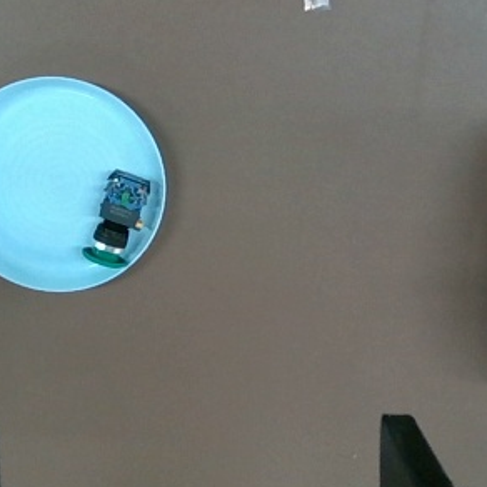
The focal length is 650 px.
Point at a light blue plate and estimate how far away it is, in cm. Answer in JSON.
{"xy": [34, 152], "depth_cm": 55.3}
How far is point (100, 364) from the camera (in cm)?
59.0
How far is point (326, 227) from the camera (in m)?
0.579
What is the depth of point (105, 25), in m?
0.541
